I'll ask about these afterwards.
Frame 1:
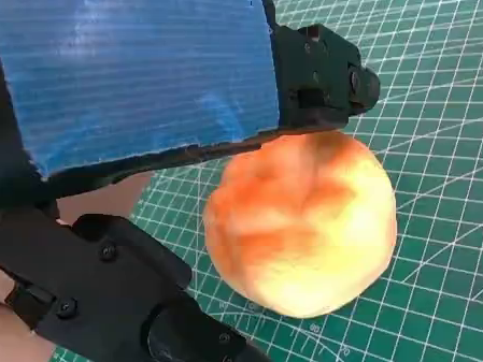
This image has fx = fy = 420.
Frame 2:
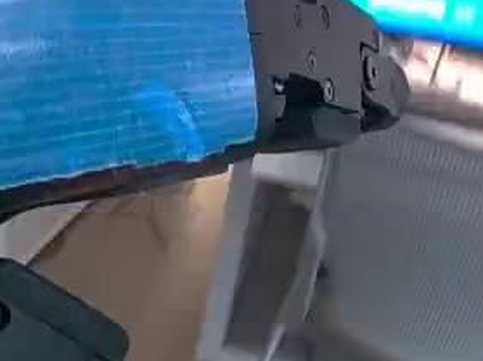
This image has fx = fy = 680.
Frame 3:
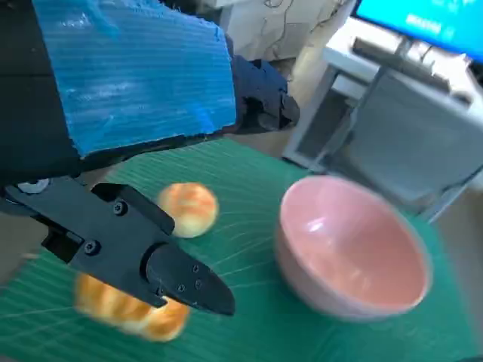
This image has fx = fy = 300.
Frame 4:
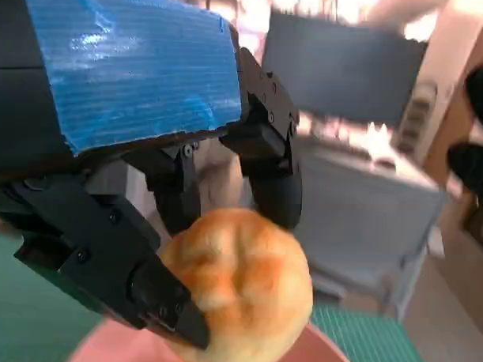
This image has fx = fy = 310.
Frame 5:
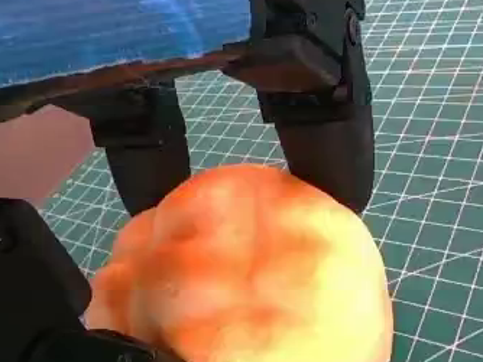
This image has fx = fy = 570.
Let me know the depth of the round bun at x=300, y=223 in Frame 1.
141 millimetres

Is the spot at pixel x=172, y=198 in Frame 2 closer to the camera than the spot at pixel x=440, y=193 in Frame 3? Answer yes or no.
no

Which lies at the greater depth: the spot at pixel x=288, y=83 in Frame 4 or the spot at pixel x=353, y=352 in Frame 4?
the spot at pixel x=288, y=83 in Frame 4

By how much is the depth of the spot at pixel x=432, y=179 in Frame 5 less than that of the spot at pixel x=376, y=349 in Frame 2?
849 millimetres

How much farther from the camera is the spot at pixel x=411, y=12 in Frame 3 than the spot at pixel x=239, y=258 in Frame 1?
871 millimetres

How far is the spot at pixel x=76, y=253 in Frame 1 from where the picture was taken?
80 millimetres

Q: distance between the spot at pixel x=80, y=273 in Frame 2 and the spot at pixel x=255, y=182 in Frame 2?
734 millimetres

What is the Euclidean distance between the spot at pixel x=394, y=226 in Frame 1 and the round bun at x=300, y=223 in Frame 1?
40 millimetres

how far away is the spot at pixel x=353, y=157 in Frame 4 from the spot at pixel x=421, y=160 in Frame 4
3433 millimetres

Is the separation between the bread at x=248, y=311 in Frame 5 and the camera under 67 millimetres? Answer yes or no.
no

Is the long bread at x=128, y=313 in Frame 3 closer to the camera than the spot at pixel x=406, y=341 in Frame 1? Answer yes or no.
no

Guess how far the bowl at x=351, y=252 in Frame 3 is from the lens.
433 millimetres

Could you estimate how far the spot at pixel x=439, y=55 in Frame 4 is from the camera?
3485 millimetres

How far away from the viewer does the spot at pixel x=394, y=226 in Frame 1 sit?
154 millimetres

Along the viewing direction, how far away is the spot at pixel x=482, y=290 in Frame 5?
152 millimetres

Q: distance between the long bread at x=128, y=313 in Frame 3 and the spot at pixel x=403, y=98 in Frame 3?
998 millimetres

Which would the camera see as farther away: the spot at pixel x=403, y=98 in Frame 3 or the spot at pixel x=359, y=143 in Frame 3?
the spot at pixel x=359, y=143 in Frame 3

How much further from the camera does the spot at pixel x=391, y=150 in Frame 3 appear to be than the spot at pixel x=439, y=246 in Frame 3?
508 millimetres

